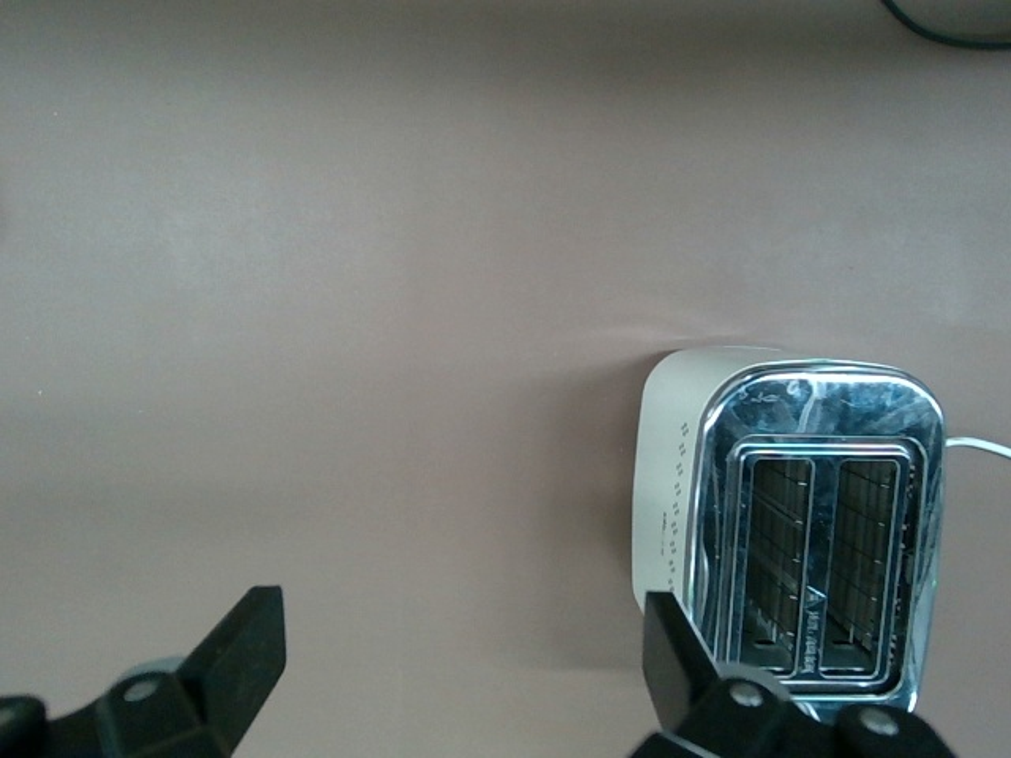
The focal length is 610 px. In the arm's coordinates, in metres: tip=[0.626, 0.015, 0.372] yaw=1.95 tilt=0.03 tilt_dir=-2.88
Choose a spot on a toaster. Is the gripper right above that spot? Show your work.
Toaster: at (787, 493)
Spot straight below the gripper: (491, 412)
Gap right in the image ≈ 0.190 m
Gap up in the image ≈ -0.033 m
Image right, in the arm's axes = (cos(yaw), sin(yaw)) = (cos(1.95), sin(1.95)) = (-0.370, 0.929)
Image up, in the arm's axes = (-sin(yaw), cos(yaw)) = (-0.929, -0.370)
Move = gap right * image right + gap up * image up = 0.190 * (-0.370, 0.929) + (-0.033) * (-0.929, -0.370) = (-0.040, 0.189) m
Target = tip + move = (0.626, 0.015) + (-0.040, 0.189) = (0.586, 0.204) m
Distance to move = sqrt((-0.040)^2 + 0.189^2) = 0.193 m
Lined up (within 0.02 m)? 0.193 >= 0.02, so no
